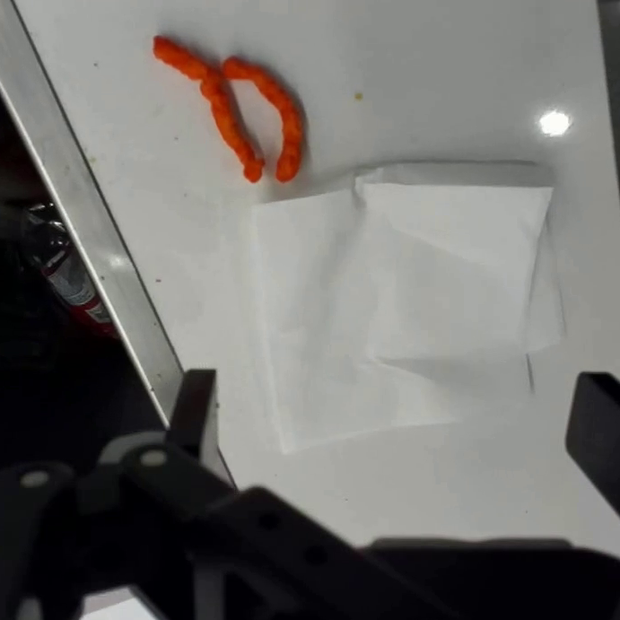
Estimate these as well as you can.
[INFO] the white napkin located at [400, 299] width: 13.1 cm
